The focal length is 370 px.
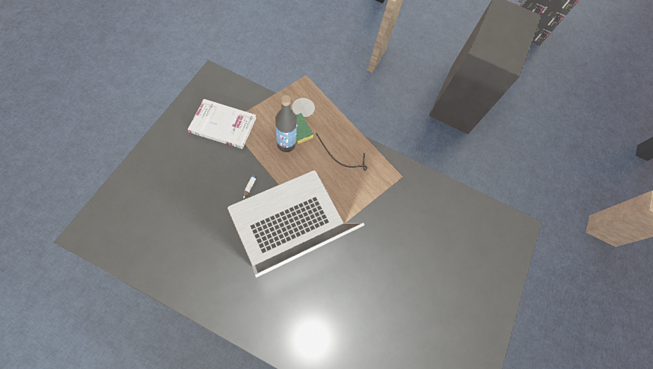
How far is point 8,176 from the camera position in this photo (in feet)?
7.075

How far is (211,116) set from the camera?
1.450 metres

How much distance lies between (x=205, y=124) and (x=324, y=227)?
2.032 feet

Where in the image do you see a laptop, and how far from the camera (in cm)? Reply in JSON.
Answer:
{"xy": [287, 222], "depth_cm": 132.3}

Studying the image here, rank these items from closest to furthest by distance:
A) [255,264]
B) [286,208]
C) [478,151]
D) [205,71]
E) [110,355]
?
[255,264]
[286,208]
[205,71]
[110,355]
[478,151]

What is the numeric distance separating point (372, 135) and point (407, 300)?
4.708 feet

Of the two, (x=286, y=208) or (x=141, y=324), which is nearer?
(x=286, y=208)

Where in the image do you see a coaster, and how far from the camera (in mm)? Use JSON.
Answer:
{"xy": [303, 107], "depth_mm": 1529}

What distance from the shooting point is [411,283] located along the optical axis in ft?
4.259

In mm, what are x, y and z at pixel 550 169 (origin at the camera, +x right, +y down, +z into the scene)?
(1558, -104, 2539)

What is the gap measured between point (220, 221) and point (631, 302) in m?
2.489

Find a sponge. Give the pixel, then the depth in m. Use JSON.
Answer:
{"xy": [303, 129], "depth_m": 1.455}

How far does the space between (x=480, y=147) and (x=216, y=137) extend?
74.26 inches

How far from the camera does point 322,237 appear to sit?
119.3 cm

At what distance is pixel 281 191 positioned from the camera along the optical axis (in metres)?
1.369

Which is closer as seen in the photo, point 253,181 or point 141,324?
point 253,181

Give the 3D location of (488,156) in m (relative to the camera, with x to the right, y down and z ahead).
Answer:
(1.121, -0.194, 2.531)

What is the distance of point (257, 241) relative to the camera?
1286 millimetres

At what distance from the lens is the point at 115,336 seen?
1.892 metres

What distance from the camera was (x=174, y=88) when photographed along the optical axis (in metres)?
2.496
